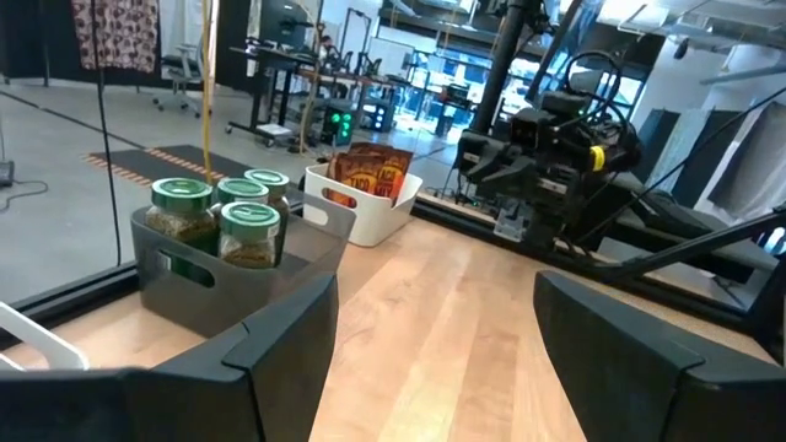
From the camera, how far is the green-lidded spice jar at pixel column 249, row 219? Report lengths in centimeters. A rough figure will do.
30 cm.
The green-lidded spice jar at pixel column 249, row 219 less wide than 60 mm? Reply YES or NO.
YES.
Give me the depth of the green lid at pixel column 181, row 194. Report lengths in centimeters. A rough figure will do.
31 cm.
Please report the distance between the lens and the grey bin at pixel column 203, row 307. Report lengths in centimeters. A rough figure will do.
32 cm.
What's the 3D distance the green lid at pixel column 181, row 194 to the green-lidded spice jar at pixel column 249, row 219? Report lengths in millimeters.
60 mm.
